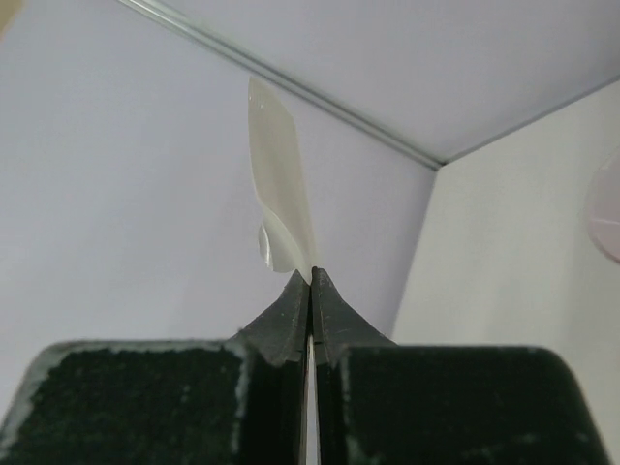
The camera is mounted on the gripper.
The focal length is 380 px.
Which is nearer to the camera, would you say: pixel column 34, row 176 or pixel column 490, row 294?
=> pixel column 490, row 294
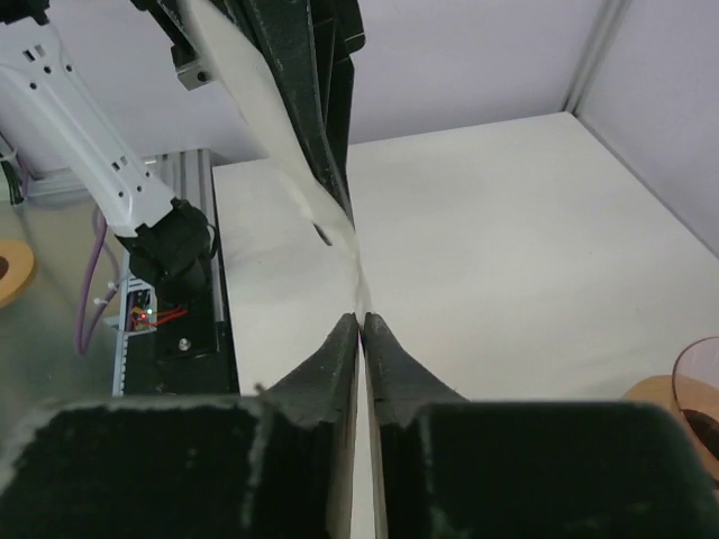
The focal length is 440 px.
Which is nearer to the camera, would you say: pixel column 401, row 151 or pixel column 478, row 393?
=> pixel column 478, row 393
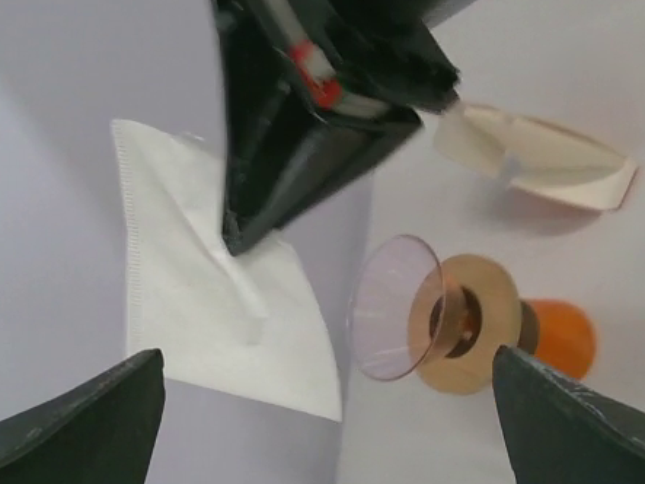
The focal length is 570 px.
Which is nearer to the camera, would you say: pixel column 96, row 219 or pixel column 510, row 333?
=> pixel column 510, row 333
